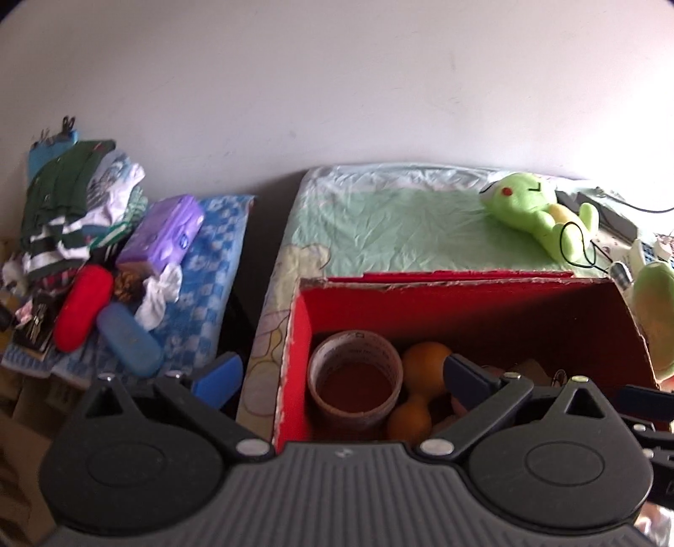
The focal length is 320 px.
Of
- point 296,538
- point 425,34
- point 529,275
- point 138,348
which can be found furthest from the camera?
point 425,34

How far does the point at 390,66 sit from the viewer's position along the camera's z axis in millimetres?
457

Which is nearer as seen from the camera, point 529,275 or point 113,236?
point 529,275

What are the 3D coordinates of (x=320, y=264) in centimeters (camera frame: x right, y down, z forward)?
(-3.7, -2.2, 43.2)

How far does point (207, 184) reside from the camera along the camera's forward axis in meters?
0.651

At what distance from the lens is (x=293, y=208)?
1.740 feet

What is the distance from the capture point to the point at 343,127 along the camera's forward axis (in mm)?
554

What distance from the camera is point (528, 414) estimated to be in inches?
3.06

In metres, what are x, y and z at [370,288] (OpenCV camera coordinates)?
(0.018, 0.007, 0.239)

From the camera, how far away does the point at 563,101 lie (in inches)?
17.63

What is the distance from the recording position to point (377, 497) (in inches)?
1.82

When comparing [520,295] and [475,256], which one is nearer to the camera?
[520,295]

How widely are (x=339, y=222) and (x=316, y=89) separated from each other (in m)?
0.262

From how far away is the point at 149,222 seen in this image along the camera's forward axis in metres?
0.450

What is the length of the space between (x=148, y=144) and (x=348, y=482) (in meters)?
0.770

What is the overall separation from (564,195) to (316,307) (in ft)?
1.697

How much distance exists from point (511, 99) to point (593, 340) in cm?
47.4

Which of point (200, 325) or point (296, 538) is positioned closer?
point (296, 538)

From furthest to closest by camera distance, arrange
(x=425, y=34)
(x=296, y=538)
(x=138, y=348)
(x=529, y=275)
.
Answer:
(x=425, y=34), (x=138, y=348), (x=529, y=275), (x=296, y=538)

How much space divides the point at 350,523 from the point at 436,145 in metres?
0.638

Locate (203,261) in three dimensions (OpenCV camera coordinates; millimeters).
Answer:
(-233, -31, 470)

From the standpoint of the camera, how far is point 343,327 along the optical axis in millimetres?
285

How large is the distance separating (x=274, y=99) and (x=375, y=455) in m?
0.608
